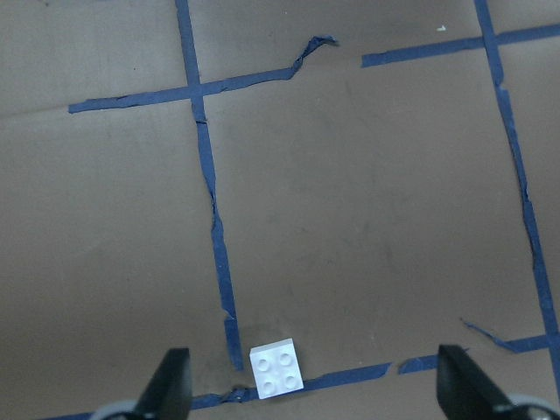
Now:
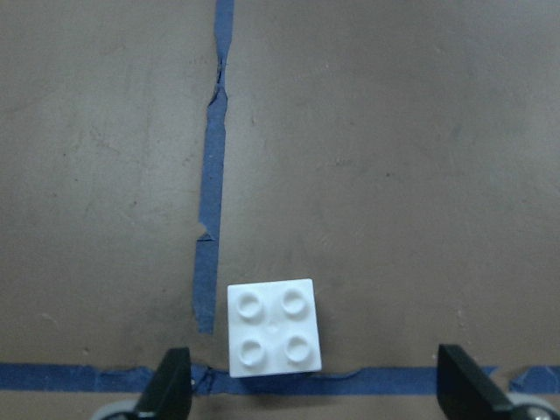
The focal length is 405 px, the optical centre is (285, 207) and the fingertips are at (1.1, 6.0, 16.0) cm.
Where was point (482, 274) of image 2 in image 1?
[384, 314]
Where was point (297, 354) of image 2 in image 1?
[290, 383]
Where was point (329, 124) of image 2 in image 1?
[290, 232]
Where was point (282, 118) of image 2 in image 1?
[260, 233]
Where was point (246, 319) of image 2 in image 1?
[262, 371]
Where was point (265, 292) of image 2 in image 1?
[270, 355]
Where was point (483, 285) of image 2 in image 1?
[385, 320]
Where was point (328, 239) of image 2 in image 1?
[298, 307]
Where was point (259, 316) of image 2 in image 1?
[269, 368]
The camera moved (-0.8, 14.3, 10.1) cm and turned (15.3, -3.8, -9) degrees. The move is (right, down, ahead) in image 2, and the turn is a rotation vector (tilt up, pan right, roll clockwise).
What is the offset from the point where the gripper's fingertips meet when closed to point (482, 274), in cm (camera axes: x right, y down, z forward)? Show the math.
Match in image 1: (384, 314)
Lens distortion: small
Corrected for the turn = (384, 314) rotated by (-15.3, 3.8, 9) degrees = (397, 464)
Parallax in y = 464 - 274 = 190 px
Pixels from centre = 464 - 207 = 257 px
Depth = (focal length * move down - pixels from centre * move ahead) / parallax = (405 * 14.3 - 257 * 10.1) / 190 = (5791.5 - 2595.7) / 190 = 3195.8 / 190 = 16.8 cm
Right of the camera = (x - centre x) * depth / focal length = (482 - 285) * 16.8 / 405 = 8.2 cm
Down from the camera = (y - centre y) * depth / focal length = (274 - 207) * 16.8 / 405 = 2.8 cm
Offset = (right, down, depth) - fingertips = (8.2, 2.8, 16.8) - (1.1, 6.0, 16.0) = (7.1, -3.2, 0.8) cm
Between the fingers? no
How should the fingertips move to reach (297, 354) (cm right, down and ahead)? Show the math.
Match in image 1: (290, 383)
Lens distortion: small
Corrected for the turn = (290, 383) rotated by (-15.3, 3.8, 9) degrees = (278, 533)
Parallax in y = 533 - 354 = 179 px
Pixels from centre = 533 - 207 = 326 px
Depth = (focal length * move down - pixels from centre * move ahead) / parallax = (405 * 14.3 - 326 * 10.1) / 179 = (5791.5 - 3292.6) / 179 = 2498.9 / 179 = 14.0 cm
Right of the camera = (x - centre x) * depth / focal length = (297 - 285) * 14.0 / 405 = 0.4 cm
Down from the camera = (y - centre y) * depth / focal length = (354 - 207) * 14.0 / 405 = 5.1 cm
Offset = (right, down, depth) - fingertips = (0.4, 5.1, 14.0) - (1.1, 6.0, 16.0) = (-0.7, -0.9, -2.0) cm
Between the fingers? maybe
